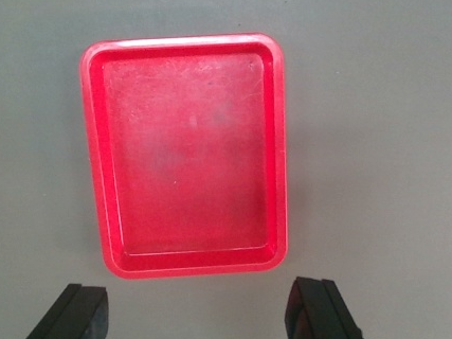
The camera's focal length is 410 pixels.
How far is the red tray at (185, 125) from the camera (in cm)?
57.3
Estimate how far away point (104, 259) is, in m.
0.586
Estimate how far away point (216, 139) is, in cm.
57.9
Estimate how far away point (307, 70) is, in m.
0.562
